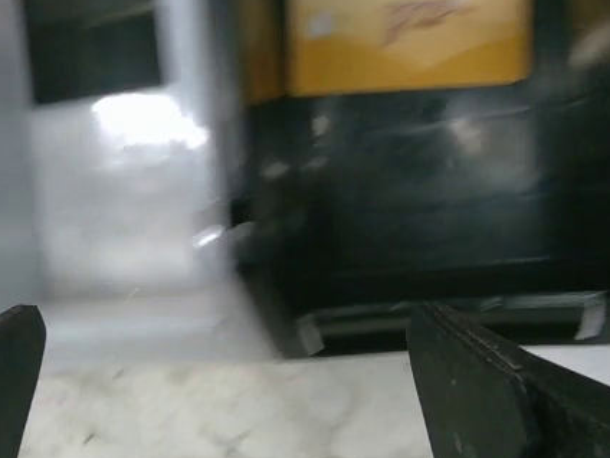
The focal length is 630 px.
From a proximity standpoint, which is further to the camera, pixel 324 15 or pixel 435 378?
pixel 324 15

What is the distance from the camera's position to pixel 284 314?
0.20 m

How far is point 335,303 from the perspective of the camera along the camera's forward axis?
217mm

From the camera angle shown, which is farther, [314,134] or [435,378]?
[314,134]

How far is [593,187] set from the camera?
21.6 cm

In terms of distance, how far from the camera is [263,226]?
18.5 cm

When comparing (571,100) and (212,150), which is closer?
(212,150)

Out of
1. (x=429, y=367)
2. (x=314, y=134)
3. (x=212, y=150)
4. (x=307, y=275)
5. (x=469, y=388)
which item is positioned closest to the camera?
(x=469, y=388)

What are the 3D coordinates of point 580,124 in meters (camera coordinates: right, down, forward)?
(0.097, -0.037, 0.228)

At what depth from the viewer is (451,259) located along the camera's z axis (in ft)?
0.80

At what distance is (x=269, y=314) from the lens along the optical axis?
199 millimetres

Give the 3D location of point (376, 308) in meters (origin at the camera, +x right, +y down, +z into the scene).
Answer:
(0.023, 0.027, 0.210)

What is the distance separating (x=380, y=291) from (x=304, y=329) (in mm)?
37

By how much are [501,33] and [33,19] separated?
0.20 meters

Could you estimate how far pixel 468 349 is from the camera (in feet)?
0.38

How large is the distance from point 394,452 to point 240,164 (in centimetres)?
14.2

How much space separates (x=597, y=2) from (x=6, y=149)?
0.23 m

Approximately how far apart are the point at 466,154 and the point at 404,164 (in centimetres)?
2.3

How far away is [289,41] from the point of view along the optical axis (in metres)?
0.25

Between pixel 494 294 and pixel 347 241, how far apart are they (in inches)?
2.41

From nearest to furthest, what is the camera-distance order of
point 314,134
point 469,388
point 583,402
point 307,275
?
point 583,402 → point 469,388 → point 307,275 → point 314,134

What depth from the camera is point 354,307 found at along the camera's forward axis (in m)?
0.21

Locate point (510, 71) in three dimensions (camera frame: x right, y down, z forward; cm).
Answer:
(7.5, -5.8, 23.8)
